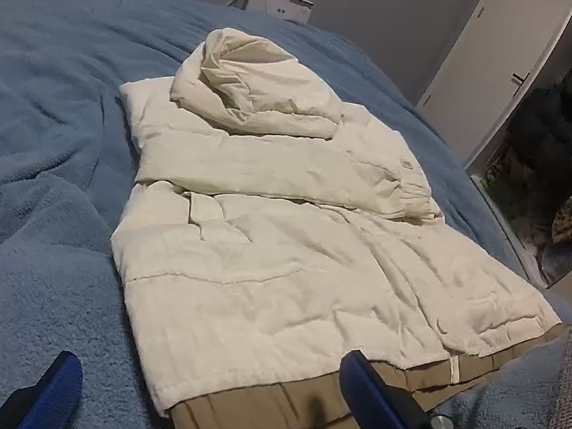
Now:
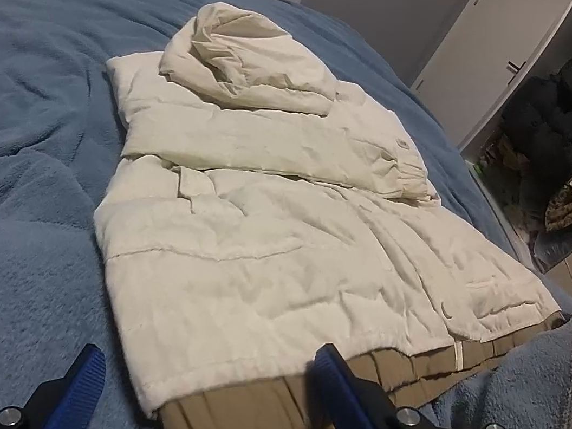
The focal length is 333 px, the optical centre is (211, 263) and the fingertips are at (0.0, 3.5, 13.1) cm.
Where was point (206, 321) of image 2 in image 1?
[212, 338]
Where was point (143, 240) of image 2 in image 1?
[157, 266]
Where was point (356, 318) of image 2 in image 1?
[349, 334]
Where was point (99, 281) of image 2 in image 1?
[118, 302]
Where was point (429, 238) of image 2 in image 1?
[429, 257]
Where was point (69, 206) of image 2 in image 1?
[87, 230]
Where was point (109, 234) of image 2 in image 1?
[126, 260]
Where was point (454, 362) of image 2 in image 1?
[450, 376]
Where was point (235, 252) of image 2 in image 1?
[240, 276]
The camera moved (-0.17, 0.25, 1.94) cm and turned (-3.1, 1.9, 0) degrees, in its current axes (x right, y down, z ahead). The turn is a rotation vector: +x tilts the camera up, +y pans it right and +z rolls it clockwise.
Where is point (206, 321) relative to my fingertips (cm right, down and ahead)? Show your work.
Same point in image 1: (212, 338)
Lens distortion: small
Without the rotation = (212, 338) rotated by (3.1, -1.9, 0) degrees = (201, 319)
Parallax in x = 201 − 206 = -5 px, too small to triangulate
Depth ≈ 11.8 cm
Right of the camera = (x − centre x) × depth / focal length = (206 − 211) × 11.8 / 333 = -0.2 cm
Down from the camera = (y − centre y) × depth / focal length = (321 − 263) × 11.8 / 333 = 2.1 cm
Offset = (right, down, depth) − fingertips = (-0.2, 2.1, 11.8) − (0.0, 3.5, 13.1) = (-0.2, -1.4, -1.3) cm
If I closed now, would that point be between the fingertips? maybe
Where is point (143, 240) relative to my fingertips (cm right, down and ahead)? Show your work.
Same point in image 1: (157, 266)
Lens distortion: small
Without the rotation = (157, 266) rotated by (3.1, -1.9, 0) degrees = (146, 248)
Parallax in y = 248 − 240 = 8 px, too small to triangulate
Depth ≈ 14.6 cm
Right of the camera = (x − centre x) × depth / focal length = (143 − 211) × 14.6 / 333 = -3.0 cm
Down from the camera = (y − centre y) × depth / focal length = (240 − 263) × 14.6 / 333 = -1.0 cm
Offset = (right, down, depth) − fingertips = (-3.0, -1.0, 14.6) − (0.0, 3.5, 13.1) = (-3.0, -4.5, 1.5) cm
If I closed now, would that point be between the fingertips? no
